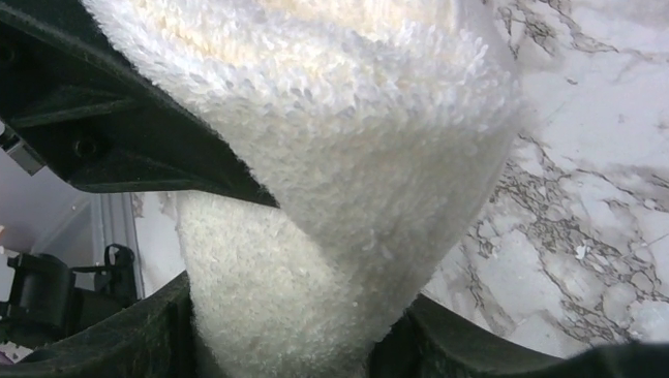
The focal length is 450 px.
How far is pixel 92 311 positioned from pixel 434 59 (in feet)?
1.72

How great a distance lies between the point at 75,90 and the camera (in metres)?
0.11

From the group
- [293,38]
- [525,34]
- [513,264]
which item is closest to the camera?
[293,38]

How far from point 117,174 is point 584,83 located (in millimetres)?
324

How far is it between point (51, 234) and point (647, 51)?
0.82 meters

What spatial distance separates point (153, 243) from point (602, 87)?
49.7cm

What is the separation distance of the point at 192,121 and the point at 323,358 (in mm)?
54

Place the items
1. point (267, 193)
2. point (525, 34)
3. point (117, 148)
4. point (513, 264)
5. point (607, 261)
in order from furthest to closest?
point (525, 34) > point (513, 264) > point (607, 261) > point (117, 148) > point (267, 193)

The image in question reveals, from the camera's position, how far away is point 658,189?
27.7 cm

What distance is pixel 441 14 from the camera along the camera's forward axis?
0.07 meters

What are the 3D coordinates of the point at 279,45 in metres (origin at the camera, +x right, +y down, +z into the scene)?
(-0.008, -0.020, 0.062)

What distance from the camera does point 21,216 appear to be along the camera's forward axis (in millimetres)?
705

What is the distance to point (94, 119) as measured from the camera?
11.8 centimetres

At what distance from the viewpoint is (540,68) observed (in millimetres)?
352

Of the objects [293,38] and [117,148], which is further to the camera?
[117,148]

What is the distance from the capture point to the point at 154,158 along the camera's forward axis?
109mm

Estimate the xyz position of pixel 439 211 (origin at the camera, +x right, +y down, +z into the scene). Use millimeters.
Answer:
(17, 4, 73)

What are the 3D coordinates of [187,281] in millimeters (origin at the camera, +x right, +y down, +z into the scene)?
(-39, 24, 114)

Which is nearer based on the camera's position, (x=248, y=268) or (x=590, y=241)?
(x=248, y=268)

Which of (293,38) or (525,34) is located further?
(525,34)

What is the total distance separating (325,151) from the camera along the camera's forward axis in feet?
0.20

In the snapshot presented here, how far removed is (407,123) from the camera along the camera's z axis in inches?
2.42
